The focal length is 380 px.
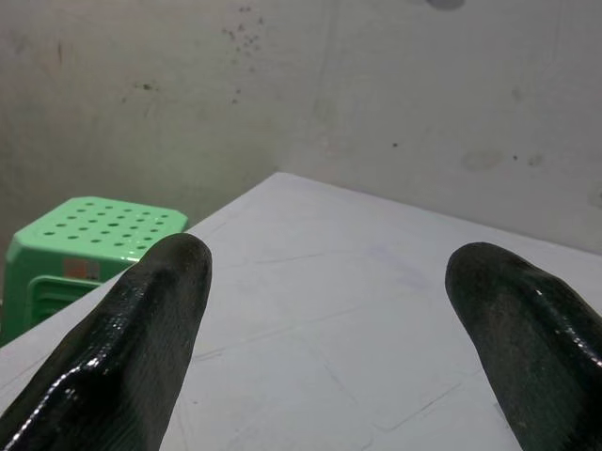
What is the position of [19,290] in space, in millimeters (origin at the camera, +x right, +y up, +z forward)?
(-490, -115, 650)

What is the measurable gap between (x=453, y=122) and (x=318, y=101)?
0.302m

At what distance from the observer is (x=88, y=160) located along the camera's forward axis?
3.066ft

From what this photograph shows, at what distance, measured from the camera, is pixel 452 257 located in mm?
102

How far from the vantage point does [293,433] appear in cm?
22.5

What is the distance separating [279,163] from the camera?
34.62 inches

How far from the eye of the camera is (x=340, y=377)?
279mm

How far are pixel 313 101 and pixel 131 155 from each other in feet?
1.495

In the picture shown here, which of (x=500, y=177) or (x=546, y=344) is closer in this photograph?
(x=546, y=344)

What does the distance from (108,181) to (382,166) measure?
668 millimetres

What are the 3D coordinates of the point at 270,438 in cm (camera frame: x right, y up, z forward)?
(-2.0, -12.4, 21.9)

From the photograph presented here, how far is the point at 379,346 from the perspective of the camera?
0.325 metres

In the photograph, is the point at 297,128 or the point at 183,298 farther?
the point at 297,128

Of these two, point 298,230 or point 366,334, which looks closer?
point 366,334

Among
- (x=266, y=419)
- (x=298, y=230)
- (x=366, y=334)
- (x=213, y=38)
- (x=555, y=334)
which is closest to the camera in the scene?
(x=555, y=334)

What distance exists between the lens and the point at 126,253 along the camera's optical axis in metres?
0.661

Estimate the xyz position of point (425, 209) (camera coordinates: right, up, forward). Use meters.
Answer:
(0.276, 0.035, 0.876)

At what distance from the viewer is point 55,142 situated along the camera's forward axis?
36.76 inches

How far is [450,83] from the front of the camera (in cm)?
82.8

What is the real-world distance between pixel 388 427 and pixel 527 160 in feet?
2.589

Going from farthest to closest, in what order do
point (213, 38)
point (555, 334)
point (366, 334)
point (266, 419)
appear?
point (213, 38), point (366, 334), point (266, 419), point (555, 334)

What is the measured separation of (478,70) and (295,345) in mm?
778

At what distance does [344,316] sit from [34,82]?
961 mm
